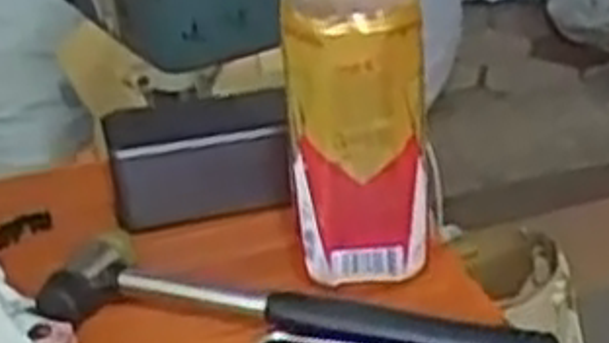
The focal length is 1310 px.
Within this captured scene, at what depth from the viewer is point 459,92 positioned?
7.033 ft

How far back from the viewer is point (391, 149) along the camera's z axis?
596mm

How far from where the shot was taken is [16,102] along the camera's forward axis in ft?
5.33

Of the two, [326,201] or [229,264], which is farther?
[229,264]

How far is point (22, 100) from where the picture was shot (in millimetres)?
1622

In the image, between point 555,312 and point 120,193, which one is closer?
point 120,193

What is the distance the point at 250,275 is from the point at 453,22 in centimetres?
167.3

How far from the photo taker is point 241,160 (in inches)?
27.15

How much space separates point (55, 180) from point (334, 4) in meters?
0.22

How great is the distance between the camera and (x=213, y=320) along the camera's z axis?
616mm

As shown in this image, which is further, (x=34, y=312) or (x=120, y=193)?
(x=120, y=193)

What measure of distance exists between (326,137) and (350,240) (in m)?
0.05

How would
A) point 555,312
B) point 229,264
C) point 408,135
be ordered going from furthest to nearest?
point 555,312 > point 229,264 > point 408,135

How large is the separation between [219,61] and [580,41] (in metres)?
1.37

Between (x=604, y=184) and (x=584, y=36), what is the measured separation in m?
0.45

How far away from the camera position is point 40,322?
609 millimetres

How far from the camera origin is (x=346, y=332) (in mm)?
579

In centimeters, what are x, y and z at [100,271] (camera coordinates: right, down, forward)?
(-9.6, 4.8, 63.1)

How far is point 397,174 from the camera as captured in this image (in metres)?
0.60

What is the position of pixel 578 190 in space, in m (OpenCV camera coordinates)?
(0.407, 0.028, 1.917)

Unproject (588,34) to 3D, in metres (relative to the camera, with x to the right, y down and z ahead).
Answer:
(0.501, -0.243, 2.273)

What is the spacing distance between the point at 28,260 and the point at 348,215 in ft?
0.59

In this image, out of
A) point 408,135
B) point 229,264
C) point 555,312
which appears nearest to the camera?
point 408,135
